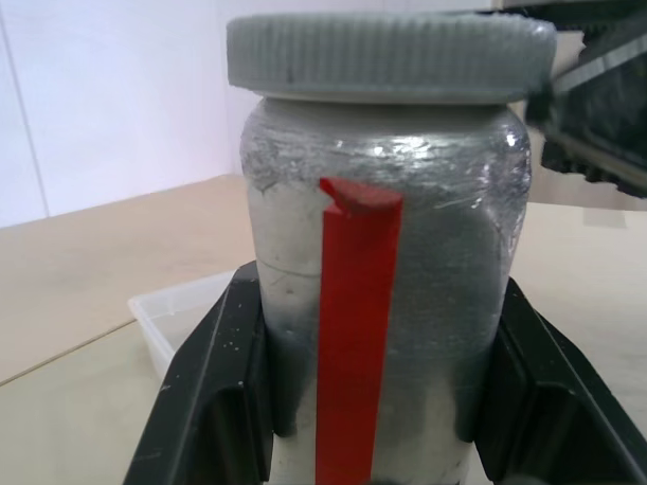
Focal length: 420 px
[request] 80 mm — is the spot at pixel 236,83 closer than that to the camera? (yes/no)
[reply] Yes
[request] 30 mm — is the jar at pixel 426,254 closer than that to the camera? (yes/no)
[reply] No
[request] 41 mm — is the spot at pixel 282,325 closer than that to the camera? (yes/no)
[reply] No
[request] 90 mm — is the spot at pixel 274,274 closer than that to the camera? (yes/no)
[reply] Yes
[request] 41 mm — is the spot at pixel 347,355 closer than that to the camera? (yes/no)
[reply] No
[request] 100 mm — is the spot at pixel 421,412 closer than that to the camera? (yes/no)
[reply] Yes
